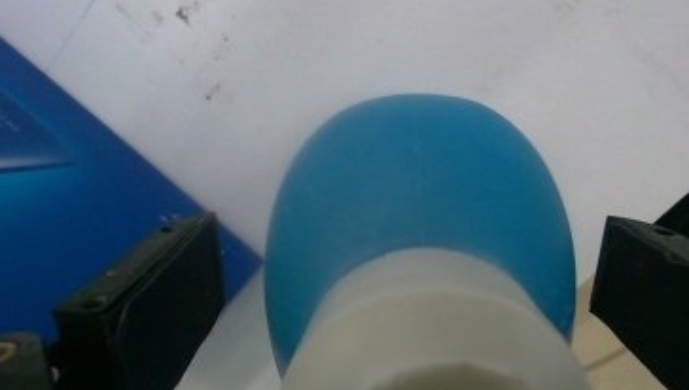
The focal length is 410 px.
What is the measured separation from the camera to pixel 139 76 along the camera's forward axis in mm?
229

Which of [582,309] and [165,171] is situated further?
[582,309]

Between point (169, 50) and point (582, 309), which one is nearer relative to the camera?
point (169, 50)

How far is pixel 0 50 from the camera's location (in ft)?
0.723

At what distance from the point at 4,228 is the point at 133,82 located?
0.117 meters

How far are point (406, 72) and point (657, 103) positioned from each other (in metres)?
0.134

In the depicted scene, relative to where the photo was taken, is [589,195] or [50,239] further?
[589,195]

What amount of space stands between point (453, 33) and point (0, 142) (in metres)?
0.206

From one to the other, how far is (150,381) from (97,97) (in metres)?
0.212

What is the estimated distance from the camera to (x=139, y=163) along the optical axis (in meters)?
0.227

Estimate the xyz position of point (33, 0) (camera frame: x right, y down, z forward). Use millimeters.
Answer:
(-164, -102, 227)

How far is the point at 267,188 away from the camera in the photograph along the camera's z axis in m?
0.235

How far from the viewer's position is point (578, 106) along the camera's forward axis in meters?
0.213

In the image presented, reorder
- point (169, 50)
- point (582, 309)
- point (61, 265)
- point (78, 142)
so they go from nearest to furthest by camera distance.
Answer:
point (61, 265) < point (78, 142) < point (169, 50) < point (582, 309)

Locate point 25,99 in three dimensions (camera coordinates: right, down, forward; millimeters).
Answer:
(-150, -45, 201)

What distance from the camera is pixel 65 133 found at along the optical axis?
20.2 cm

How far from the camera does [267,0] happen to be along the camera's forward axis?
21.7 cm

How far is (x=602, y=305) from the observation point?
3.62 inches

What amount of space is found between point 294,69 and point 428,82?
0.236 ft

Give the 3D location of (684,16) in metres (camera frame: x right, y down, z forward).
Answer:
(0.173, -0.091, 0.201)

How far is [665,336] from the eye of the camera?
0.242 feet

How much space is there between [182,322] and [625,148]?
23.2cm

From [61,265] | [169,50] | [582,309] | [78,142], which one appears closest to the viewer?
[61,265]
